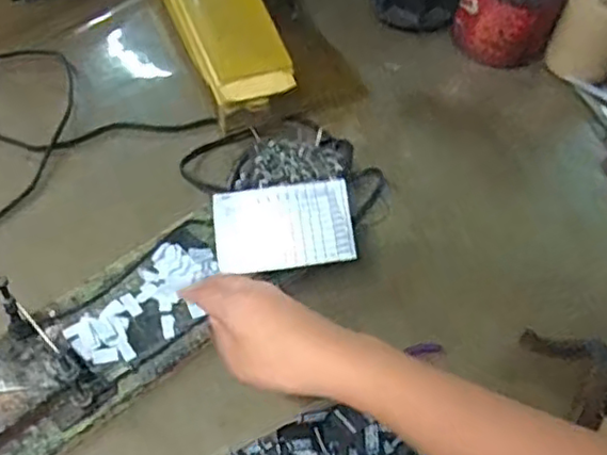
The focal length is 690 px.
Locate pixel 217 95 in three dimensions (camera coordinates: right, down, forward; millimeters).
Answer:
(-88, -134, 705)

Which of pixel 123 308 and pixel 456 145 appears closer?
pixel 123 308

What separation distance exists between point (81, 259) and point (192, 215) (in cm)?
10.5

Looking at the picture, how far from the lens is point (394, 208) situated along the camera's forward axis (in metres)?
0.659

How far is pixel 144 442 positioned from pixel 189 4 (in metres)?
0.490

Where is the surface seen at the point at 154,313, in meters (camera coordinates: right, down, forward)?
(-0.123, 0.071, 0.557)

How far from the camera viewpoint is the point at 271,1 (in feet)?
2.575

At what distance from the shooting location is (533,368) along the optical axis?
0.578 metres

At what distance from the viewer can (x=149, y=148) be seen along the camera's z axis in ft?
2.189

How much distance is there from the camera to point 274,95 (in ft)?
2.357

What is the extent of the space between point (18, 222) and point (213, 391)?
0.251 m

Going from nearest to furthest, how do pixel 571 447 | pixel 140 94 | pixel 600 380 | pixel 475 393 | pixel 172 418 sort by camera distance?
pixel 571 447 → pixel 475 393 → pixel 172 418 → pixel 600 380 → pixel 140 94

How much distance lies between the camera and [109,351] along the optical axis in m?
0.531

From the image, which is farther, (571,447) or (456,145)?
(456,145)

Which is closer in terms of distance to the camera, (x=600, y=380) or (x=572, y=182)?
(x=600, y=380)

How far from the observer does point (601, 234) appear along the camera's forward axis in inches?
26.87

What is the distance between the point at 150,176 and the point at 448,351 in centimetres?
31.7

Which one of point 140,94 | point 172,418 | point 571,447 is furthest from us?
point 140,94

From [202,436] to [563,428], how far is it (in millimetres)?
268

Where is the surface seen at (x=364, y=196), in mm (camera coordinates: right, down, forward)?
(58, -29, 664)

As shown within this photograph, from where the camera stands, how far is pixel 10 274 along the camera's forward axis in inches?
23.09

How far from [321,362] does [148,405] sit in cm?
17.5

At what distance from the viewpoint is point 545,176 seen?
71.5 centimetres
